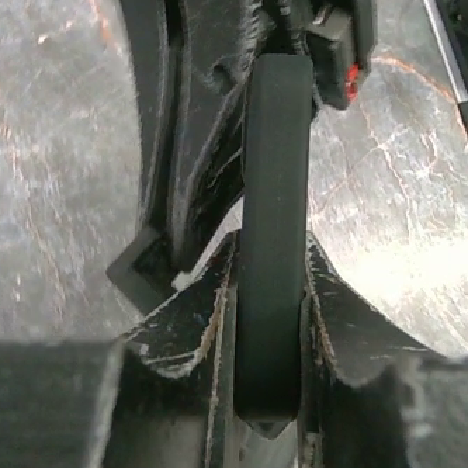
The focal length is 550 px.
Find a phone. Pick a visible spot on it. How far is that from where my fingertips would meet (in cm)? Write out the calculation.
Where the fingertips would meet: pixel (270, 244), depth ≈ 14.9 cm
Phone: pixel (277, 173), depth ≈ 10.6 cm
Ahead = object depth - fingertip depth = 10.6 - 14.9 = -4.3 cm
Right of the fingertips ≈ 0.2 cm
Down from the fingertips ≈ -1.9 cm
Straight-line distance = √(ahead² + right² + down²) = √((-4.3)² + 0.2² + (-1.9)²) = 4.7 cm
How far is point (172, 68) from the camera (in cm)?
15.9
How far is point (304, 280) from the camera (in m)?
0.10
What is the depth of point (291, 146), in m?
0.11
